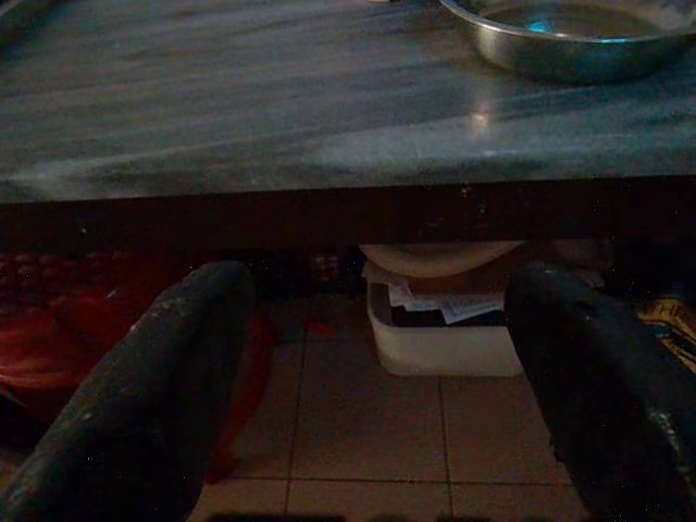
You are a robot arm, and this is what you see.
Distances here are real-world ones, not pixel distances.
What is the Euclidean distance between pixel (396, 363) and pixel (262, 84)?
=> 68.4 cm
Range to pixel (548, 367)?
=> 8.2 cm
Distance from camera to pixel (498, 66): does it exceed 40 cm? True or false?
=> False
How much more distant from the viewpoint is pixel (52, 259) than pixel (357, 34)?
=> 17.5 cm
